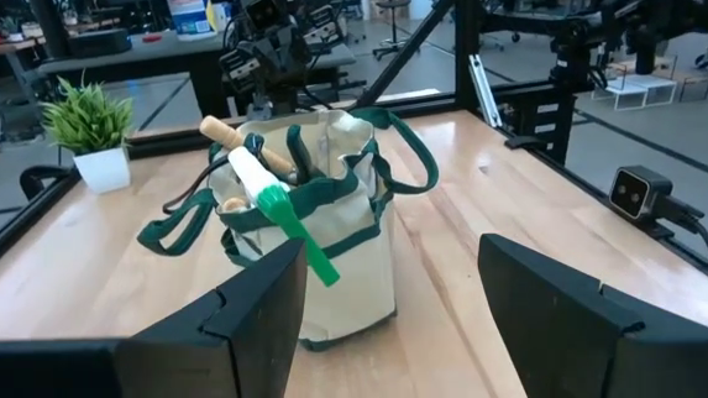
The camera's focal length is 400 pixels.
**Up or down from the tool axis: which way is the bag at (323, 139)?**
down

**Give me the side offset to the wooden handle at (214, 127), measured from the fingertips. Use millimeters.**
127 millimeters left

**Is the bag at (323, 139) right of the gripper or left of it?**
left

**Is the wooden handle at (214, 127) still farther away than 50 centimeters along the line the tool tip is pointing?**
no

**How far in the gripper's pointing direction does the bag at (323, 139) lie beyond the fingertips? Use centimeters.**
29.2 centimeters

